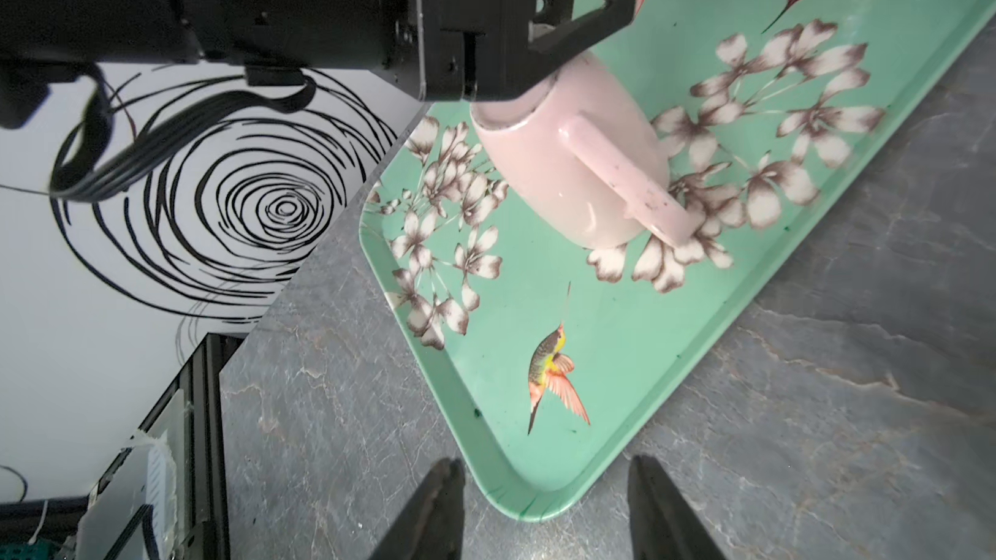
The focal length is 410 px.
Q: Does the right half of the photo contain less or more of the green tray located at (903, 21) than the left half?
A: more
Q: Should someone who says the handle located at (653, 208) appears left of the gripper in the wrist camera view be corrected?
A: yes
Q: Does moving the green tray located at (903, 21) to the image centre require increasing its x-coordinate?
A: no
